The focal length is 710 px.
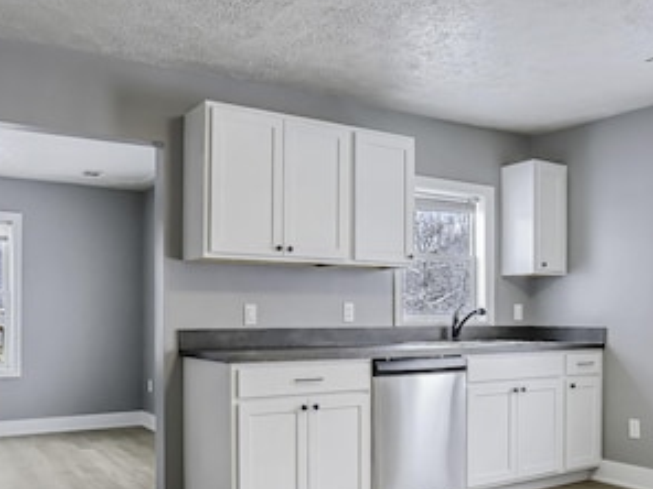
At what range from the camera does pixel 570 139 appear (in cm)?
517

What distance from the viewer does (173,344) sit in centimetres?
387

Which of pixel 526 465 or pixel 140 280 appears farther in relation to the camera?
pixel 140 280

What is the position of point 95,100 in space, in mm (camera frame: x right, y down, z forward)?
(-1172, -723, 3773)

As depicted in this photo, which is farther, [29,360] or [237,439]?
[29,360]

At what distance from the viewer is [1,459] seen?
5621 millimetres

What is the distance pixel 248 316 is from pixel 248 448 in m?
1.00

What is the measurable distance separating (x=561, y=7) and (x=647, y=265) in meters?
2.11

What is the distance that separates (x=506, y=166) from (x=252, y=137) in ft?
7.29

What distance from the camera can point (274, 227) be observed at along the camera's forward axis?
3845 millimetres

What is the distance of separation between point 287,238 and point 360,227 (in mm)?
485

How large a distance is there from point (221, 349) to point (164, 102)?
4.53ft

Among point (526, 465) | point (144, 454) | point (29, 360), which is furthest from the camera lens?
point (29, 360)

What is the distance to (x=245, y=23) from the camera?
3.39 metres

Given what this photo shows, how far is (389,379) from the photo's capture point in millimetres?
3747

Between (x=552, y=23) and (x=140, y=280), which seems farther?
(x=140, y=280)

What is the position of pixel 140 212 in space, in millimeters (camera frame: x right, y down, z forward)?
(-1946, -309, 7597)

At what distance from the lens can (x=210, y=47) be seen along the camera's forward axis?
3705 millimetres

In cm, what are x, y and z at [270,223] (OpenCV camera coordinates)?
(-30, -10, 383)

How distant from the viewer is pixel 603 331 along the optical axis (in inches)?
189

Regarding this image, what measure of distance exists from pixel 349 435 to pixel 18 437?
4.36 m

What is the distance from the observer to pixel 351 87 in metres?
4.29

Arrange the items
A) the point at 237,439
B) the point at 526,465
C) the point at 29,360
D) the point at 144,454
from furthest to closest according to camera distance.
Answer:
the point at 29,360 > the point at 144,454 > the point at 526,465 > the point at 237,439
